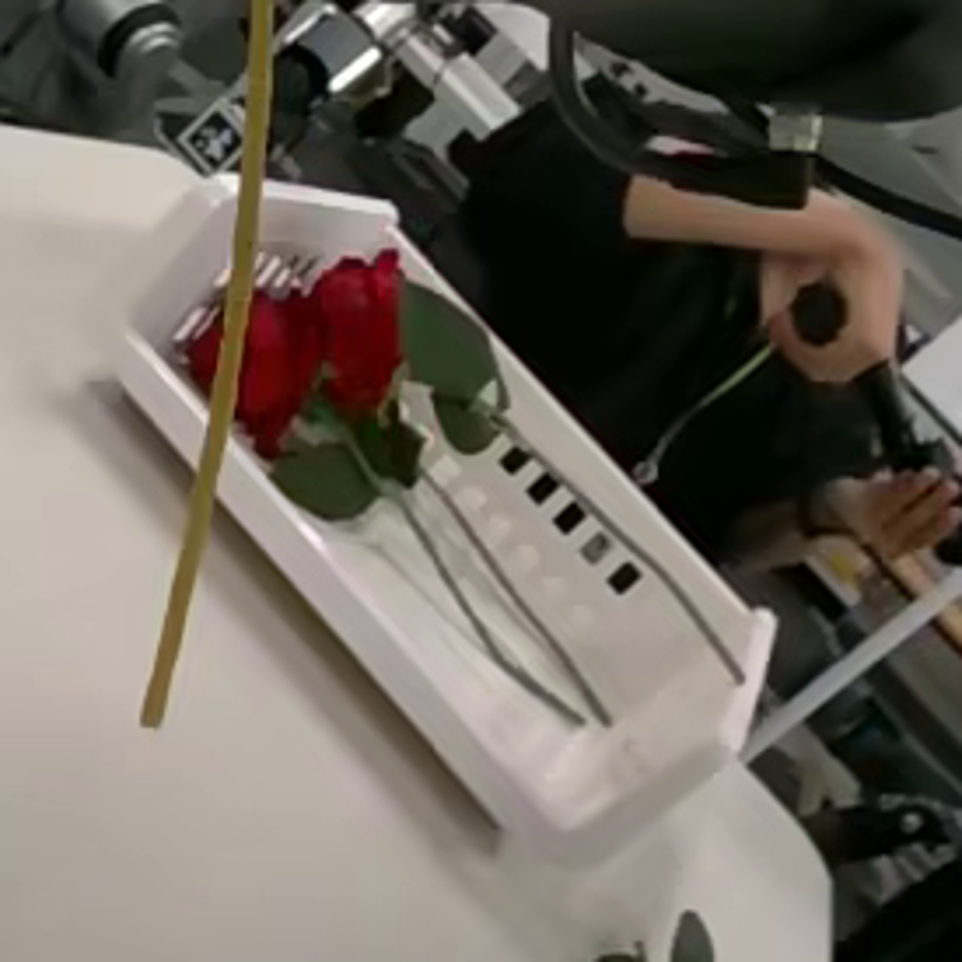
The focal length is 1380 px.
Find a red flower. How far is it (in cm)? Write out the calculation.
Pixel: (358, 309)
Endpoints: (358, 260), (358, 411)
Size in the image = 411 - 260 = 151 px
True size: about 8.3 cm
Distance = focal length * true size / size in the image = 1380 * 8.3 / 151 = 75.9 cm
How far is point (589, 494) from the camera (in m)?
0.85
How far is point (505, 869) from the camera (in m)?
0.63
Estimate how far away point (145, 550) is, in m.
0.60
